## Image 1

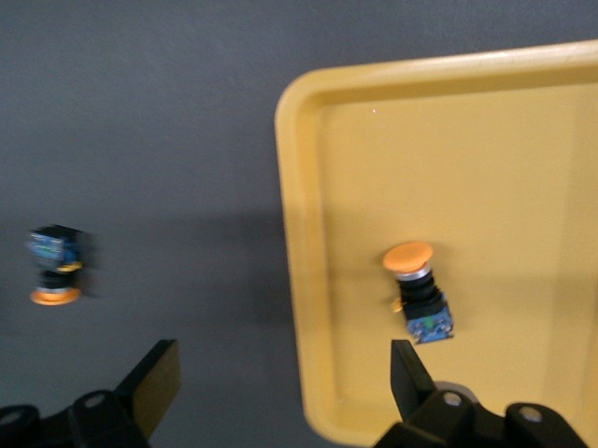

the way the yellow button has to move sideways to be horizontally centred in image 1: left.
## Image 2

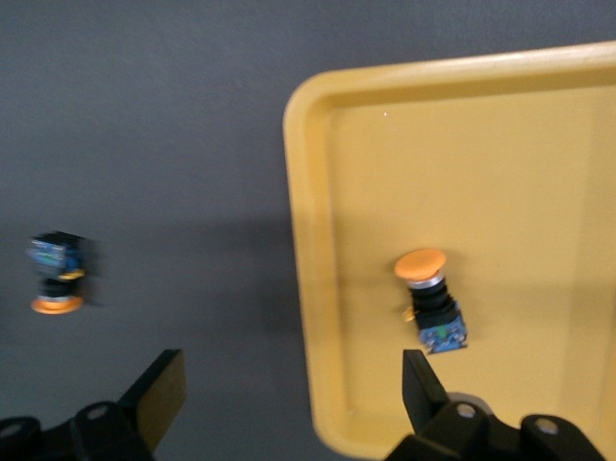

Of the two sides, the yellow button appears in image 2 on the right.
